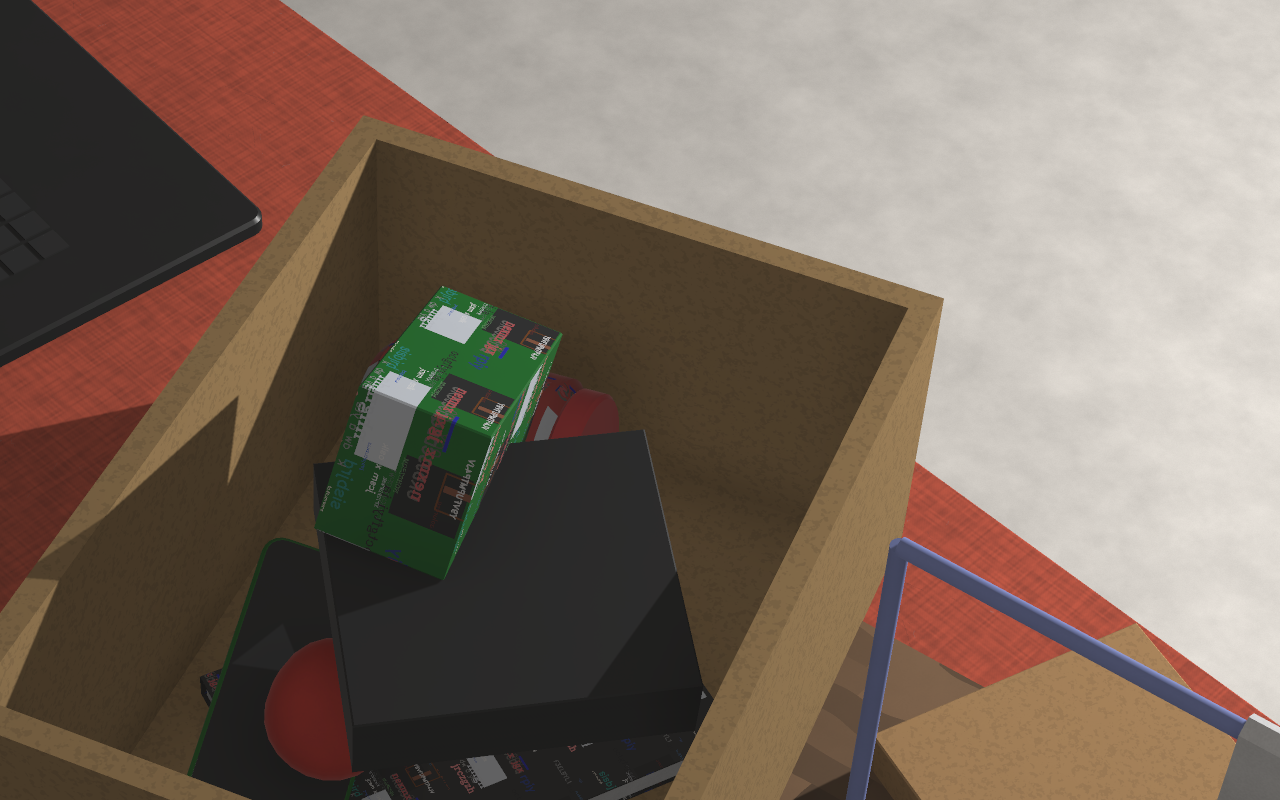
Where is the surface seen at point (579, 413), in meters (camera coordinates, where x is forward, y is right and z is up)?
(1.450, -0.029, -0.007)

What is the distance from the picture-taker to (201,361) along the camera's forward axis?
1.348 m

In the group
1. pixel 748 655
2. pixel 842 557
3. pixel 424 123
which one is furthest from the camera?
pixel 424 123

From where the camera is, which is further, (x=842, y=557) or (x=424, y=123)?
(x=424, y=123)

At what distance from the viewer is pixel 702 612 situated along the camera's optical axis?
4.852 ft

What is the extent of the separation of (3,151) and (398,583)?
1.627ft

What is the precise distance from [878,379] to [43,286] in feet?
1.607

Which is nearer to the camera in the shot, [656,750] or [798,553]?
[798,553]

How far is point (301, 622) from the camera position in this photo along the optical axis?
1391 mm

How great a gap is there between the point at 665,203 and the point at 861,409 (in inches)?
53.14

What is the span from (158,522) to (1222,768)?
50.6 cm

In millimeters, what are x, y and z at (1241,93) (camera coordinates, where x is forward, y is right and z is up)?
(2830, 568, 289)

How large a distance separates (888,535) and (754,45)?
1.424 m

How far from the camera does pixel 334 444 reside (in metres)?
1.542

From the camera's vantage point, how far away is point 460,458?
1278mm

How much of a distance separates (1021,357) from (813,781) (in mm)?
1206

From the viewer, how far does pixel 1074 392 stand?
2.549m

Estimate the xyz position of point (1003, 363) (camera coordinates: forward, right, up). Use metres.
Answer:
(2.568, 0.311, 0.031)

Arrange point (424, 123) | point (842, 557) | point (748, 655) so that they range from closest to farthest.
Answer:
point (748, 655) → point (842, 557) → point (424, 123)

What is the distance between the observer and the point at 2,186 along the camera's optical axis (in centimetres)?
164.8

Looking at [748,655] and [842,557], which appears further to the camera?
[842,557]

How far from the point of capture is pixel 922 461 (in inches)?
97.83

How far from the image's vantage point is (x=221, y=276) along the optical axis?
1627 mm
